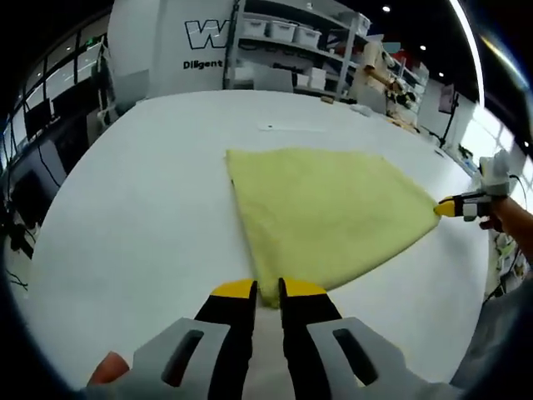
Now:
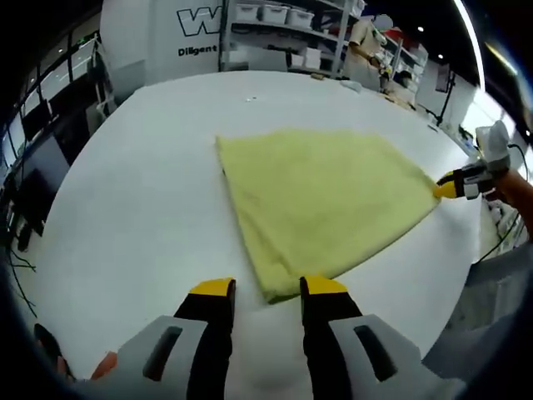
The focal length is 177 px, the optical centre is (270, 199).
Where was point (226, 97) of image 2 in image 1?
[236, 122]
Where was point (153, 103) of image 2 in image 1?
[153, 121]
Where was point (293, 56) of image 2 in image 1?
[299, 75]
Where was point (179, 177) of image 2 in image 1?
[186, 244]
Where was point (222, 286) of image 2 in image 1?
on the gripper
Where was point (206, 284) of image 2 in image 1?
on the gripper
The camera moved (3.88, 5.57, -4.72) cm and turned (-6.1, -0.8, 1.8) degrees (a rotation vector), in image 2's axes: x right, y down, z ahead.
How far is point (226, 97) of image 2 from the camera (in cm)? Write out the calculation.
Same point in image 1: (236, 122)
Lens distortion: too large to triangulate
Depth ~ 40.8 cm
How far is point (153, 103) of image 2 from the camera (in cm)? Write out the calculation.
Same point in image 1: (153, 121)
Lens distortion: too large to triangulate
Depth ~ 39.6 cm
